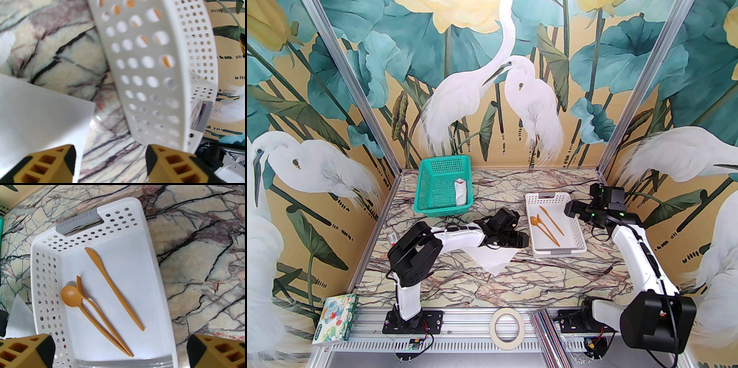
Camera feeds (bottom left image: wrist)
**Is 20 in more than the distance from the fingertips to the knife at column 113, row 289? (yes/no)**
Yes.

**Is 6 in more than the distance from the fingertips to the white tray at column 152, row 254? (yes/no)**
Yes.

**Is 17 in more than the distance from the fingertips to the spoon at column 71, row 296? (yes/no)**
Yes.

